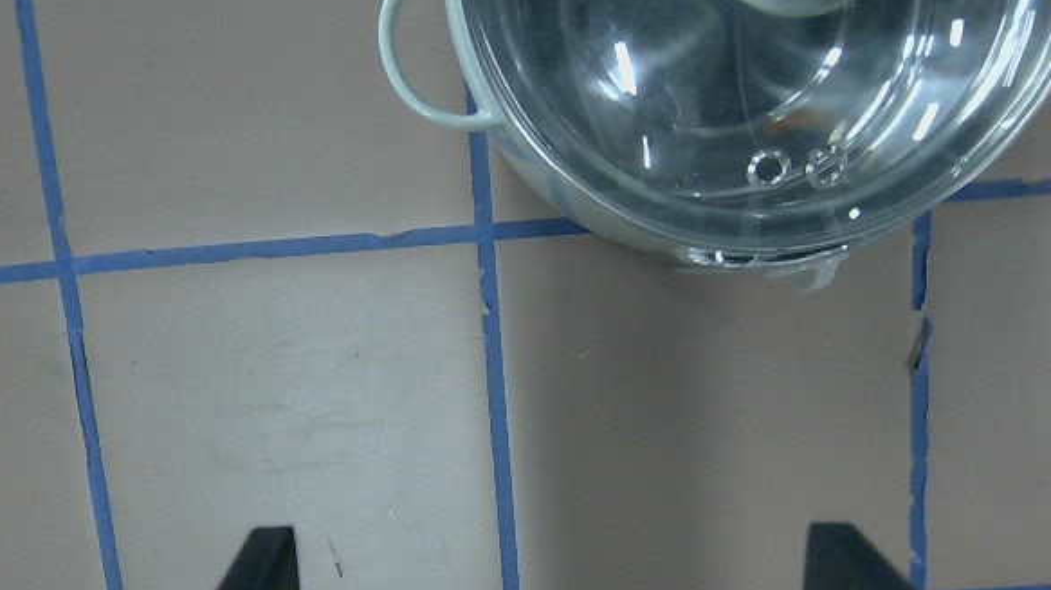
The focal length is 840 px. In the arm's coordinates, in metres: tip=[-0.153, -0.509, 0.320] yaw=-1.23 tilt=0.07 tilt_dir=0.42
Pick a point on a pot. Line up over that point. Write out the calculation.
Pot: pixel (729, 89)
Going straight down, the gripper lands at: (525, 332)
Error right in the image ≈ 0.098 m
Error up in the image ≈ 0.123 m
Image right, in the arm's axes = (cos(yaw), sin(yaw)) = (cos(-1.23), sin(-1.23)) = (0.334, -0.942)
Image up, in the arm's axes = (-sin(yaw), cos(yaw)) = (0.942, 0.334)
Move = error right * image right + error up * image up = 0.098 * (0.334, -0.942) + 0.123 * (0.942, 0.334) = (0.149, -0.051) m
Target = tip + move = (-0.153, -0.509) + (0.149, -0.051) = (-0.004, -0.560) m
Distance to move = sqrt(0.149^2 + (-0.051)^2) = 0.157 m
Lined up already (within 0.02 m)? 0.157 >= 0.02, so no
